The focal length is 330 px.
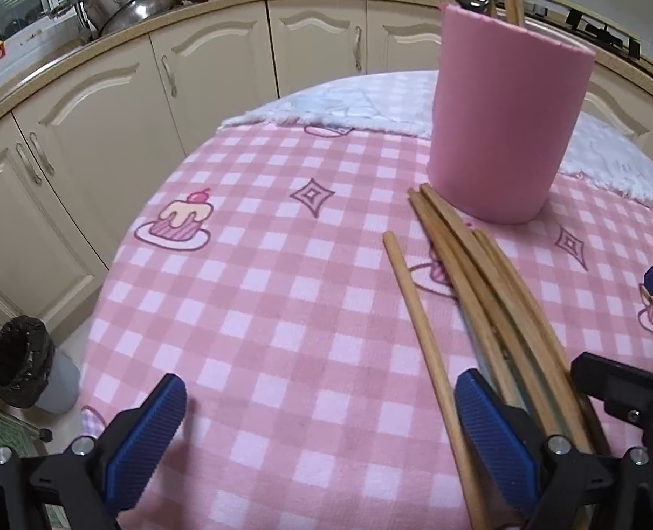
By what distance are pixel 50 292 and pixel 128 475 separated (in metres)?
1.111

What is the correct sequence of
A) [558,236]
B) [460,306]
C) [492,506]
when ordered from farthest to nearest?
[558,236]
[460,306]
[492,506]

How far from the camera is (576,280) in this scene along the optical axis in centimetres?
14.4

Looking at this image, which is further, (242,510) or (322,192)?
(322,192)

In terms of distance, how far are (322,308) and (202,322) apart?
5.4cm

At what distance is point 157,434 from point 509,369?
12.8 centimetres

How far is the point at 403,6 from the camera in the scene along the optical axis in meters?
0.634

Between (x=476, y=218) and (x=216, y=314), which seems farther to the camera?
(x=476, y=218)

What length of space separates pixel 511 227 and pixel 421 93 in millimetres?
188

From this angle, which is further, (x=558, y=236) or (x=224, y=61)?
(x=224, y=61)

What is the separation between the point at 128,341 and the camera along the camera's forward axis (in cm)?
13.2

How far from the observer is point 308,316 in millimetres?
139

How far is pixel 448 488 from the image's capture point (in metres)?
0.091

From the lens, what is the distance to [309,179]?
7.89 inches

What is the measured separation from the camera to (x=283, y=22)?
0.889 meters

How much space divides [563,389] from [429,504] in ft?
0.219

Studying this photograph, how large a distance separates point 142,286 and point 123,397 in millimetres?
60

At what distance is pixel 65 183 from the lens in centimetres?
69.5

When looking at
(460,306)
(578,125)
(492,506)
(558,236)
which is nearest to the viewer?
(492,506)

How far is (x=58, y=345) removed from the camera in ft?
2.905

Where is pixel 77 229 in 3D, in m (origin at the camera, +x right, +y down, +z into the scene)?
(-0.750, -0.118, 0.796)

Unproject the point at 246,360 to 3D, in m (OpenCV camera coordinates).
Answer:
(-0.032, 0.038, 0.127)

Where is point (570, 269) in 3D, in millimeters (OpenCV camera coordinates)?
(137, 1, 149)
